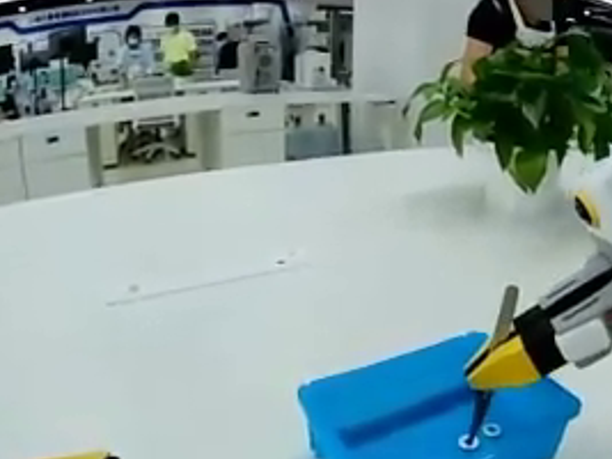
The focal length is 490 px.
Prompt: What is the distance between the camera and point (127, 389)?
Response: roughly 40.1 cm

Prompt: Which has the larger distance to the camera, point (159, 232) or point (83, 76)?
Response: point (83, 76)

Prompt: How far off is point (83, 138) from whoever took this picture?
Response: roughly 232.6 cm

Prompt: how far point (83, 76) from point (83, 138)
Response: roughly 285.9 cm

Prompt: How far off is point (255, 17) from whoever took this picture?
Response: roughly 506.5 cm

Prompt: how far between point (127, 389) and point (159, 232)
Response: roughly 39.6 cm

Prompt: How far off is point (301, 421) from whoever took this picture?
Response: roughly 36.3 cm

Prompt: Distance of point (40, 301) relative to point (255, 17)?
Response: roughly 514.8 cm

